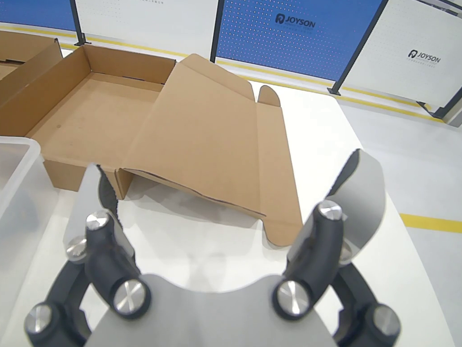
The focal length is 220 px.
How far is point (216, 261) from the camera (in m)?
0.26
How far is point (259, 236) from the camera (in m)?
0.29
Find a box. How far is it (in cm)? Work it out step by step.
Location: (187, 125)
Edge pixels: (17, 92), (291, 164)
Span in the image = √((291 − 17)² + (164 − 92)²) = 283 px
Physical span ≈ 47.8 cm
Depth = focal length × physical span ÷ span in the image = 220 × 47.8 ÷ 283 = 37.2 cm
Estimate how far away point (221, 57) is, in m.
2.37
